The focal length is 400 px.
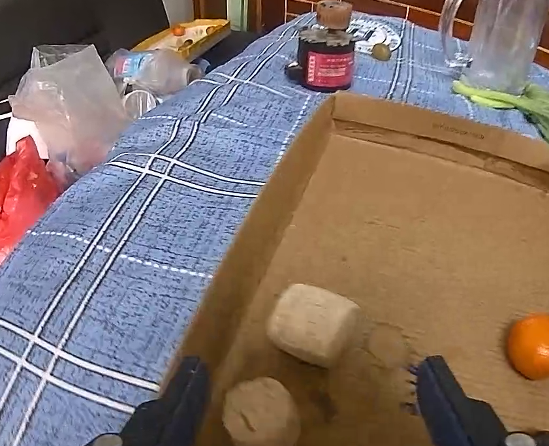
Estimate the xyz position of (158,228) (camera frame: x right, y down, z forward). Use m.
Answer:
(-0.073, 0.003, 0.245)

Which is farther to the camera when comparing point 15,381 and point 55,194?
point 55,194

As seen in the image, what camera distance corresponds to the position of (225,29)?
1.11 metres

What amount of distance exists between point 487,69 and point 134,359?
43.5 cm

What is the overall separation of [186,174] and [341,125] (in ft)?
0.42

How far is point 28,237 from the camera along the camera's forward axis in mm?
234

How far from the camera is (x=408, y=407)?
157 mm

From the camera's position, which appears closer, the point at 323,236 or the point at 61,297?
the point at 61,297

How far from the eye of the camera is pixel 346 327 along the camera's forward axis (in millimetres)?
163

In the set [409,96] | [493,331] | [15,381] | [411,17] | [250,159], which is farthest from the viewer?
[411,17]

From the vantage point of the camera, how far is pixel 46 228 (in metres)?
0.24

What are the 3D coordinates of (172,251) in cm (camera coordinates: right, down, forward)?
(-6.0, 1.6, 23.2)

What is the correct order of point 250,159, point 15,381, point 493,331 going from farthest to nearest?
point 250,159, point 493,331, point 15,381

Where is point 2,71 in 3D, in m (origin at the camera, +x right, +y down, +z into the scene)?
(-0.655, -0.373, 0.751)

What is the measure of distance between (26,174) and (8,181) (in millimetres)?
39

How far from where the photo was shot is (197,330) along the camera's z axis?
156 mm

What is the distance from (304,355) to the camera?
0.16 metres

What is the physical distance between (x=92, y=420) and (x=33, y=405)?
1.33 inches

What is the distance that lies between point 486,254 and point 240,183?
171 millimetres

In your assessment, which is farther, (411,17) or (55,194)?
(411,17)

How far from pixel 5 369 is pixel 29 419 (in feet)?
0.10

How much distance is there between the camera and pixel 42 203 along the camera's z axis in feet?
1.84

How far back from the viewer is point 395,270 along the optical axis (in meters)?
0.21
